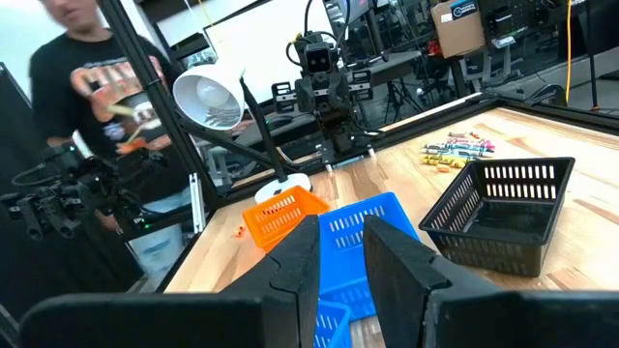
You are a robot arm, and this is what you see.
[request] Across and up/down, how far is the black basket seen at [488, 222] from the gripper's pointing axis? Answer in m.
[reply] Move 0.196 m to the right and 0.130 m down.
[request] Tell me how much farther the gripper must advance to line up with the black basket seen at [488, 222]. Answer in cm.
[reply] That'd be 23.2 cm.
